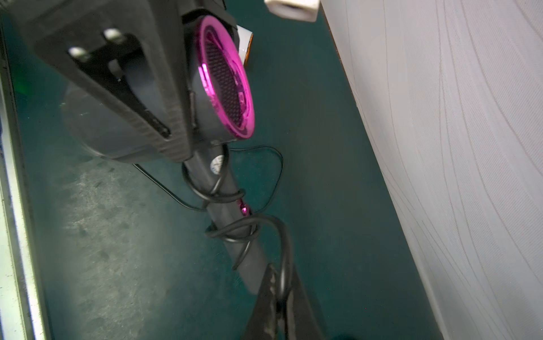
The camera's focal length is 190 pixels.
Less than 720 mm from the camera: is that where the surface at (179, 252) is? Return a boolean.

True

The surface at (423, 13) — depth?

The depth is 411 mm.

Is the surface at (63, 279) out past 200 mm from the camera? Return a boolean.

True

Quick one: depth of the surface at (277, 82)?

Estimated at 520 mm.

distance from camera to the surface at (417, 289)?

Around 533 mm.

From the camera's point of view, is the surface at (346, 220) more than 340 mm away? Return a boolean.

True

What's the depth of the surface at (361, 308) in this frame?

That's 462 mm.

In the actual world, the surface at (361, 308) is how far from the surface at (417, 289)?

Around 201 mm.

